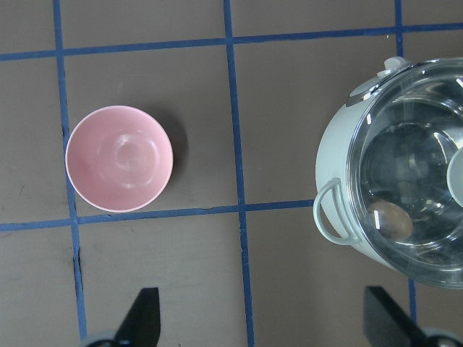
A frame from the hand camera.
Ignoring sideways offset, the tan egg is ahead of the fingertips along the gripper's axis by 251mm.
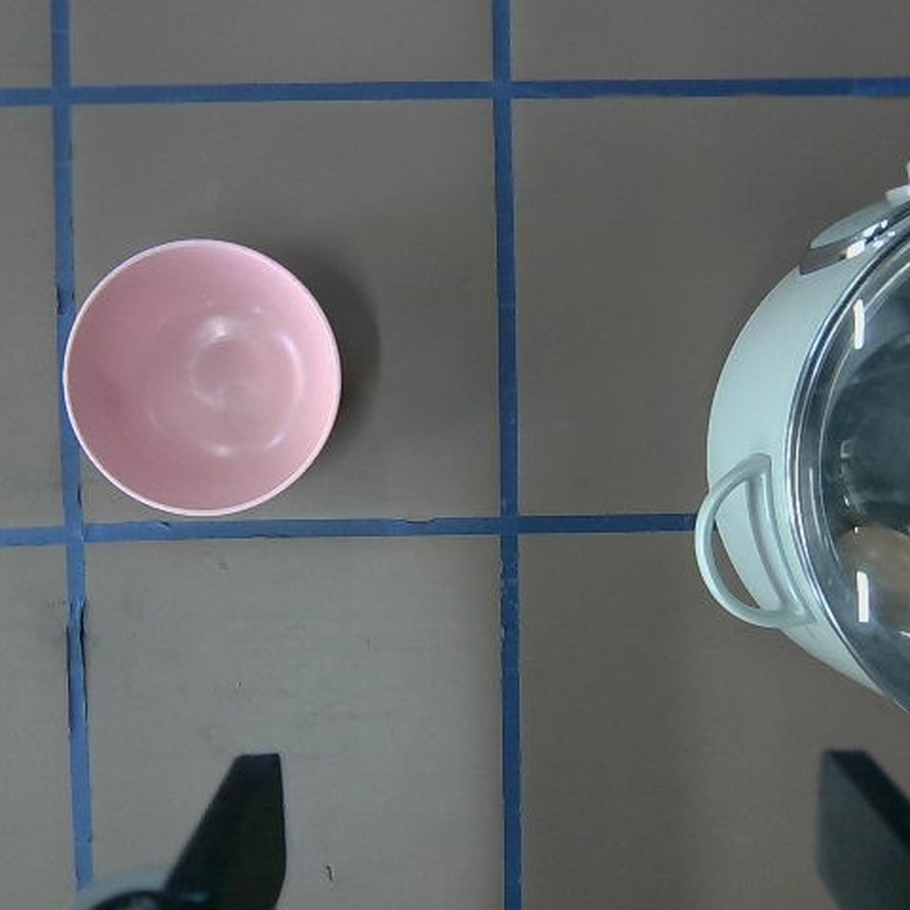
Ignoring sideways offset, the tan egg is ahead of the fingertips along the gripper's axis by 256mm.
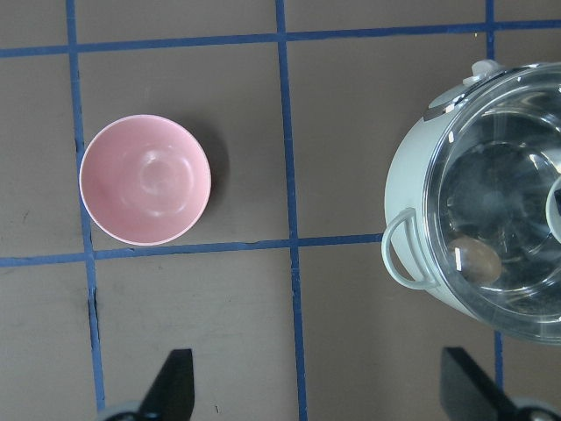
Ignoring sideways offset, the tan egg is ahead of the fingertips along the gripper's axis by 249mm.
